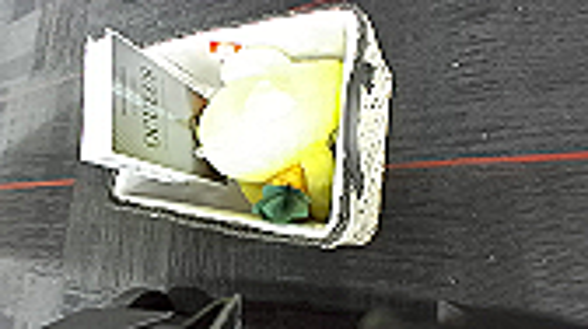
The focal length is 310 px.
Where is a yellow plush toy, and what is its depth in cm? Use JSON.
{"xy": [271, 117], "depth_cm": 37.0}
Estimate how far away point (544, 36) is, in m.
0.408
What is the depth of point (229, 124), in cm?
39.3
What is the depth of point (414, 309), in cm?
42.2
